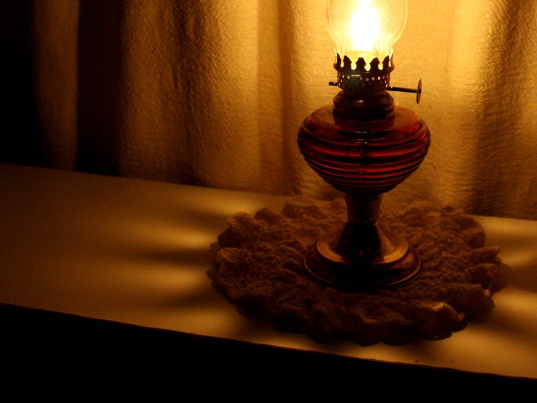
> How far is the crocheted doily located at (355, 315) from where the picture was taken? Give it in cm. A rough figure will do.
In camera coordinates, the crocheted doily located at (355, 315) has a depth of 79 centimeters.
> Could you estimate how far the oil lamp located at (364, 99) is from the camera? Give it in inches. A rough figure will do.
The depth of the oil lamp located at (364, 99) is 33 inches.
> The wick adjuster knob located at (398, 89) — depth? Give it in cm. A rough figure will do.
From the lens, the wick adjuster knob located at (398, 89) is about 86 centimeters away.
